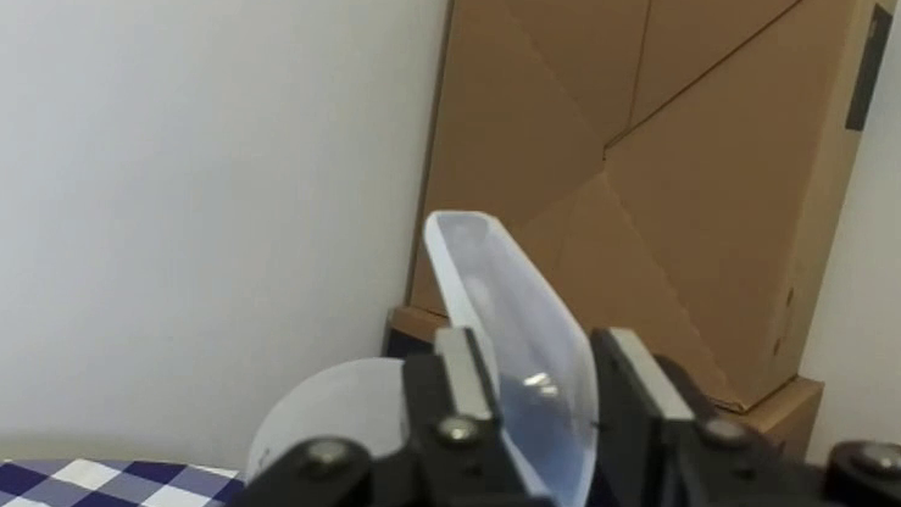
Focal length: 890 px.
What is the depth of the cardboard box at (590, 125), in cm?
117.1
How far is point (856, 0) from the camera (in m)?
1.00
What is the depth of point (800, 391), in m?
1.20
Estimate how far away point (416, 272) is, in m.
1.33
